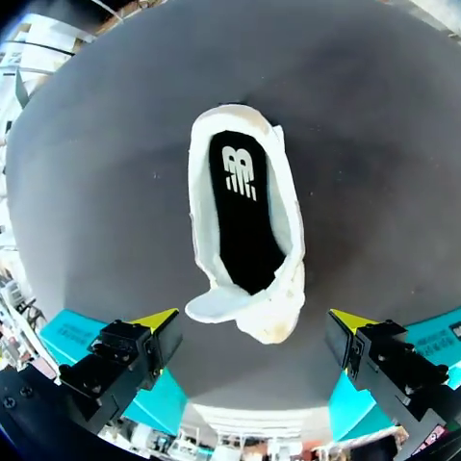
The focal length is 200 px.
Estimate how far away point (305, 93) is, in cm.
19.9
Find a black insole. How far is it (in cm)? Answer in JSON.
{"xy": [238, 209], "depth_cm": 21.1}
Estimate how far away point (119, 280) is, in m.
0.31
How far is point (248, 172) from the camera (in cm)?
19.7
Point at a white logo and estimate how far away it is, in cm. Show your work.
Location: (238, 161)
Edges: (236, 150), (242, 195)
Size in pixels = √((242 − 236)² + (195 − 150)²) = 45 px
True size ≈ 4.6 cm
Distance = focal length × true size / size in pixels = 200 × 4.6 / 45 = 20.4 cm
